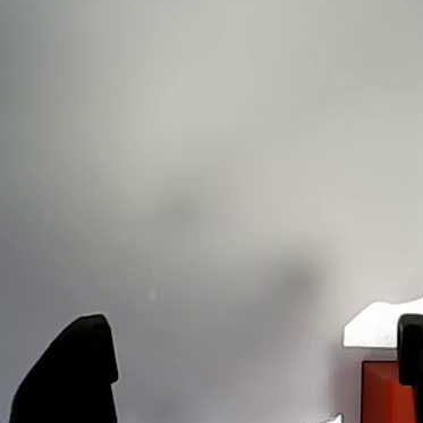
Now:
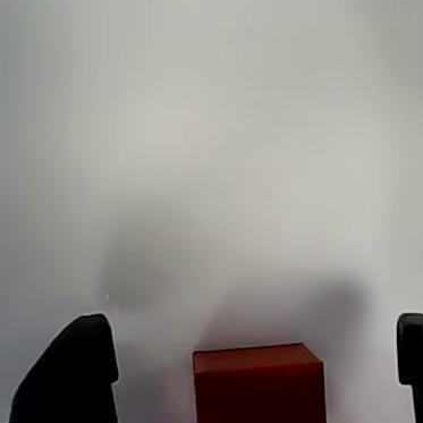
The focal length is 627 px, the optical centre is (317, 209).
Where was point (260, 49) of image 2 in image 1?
[416, 110]
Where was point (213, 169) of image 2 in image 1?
[377, 210]
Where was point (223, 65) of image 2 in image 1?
[387, 121]
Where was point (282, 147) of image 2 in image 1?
out of view
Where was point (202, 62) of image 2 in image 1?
[369, 117]
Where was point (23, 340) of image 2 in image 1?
[196, 348]
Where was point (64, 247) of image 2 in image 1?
[243, 268]
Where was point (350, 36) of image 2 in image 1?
out of view
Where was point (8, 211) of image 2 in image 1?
[191, 232]
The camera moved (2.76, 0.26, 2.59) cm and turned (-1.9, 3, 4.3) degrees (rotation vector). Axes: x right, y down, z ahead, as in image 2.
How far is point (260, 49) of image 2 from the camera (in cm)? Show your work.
In image 1: (416, 110)
Lens distortion: too large to triangulate
Depth ≈ 13.2 cm
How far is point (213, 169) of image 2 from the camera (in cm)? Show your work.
In image 1: (377, 210)
Lens distortion: small
Corrected for the turn = (377, 210) rotated by (1.9, -3, -4.3) degrees = (343, 186)
Disparity in x = 343 - 213 = 130 px
Pixels from centre = 343 - 317 = 26 px
Depth = (focal length * move right - pixels from centre * move ahead) / disparity = (627 * 2.76 - 26 * 2.59) / 130 = (1730.52 - 67.34) / 130 = 1663.18 / 130 = 12.8 cm
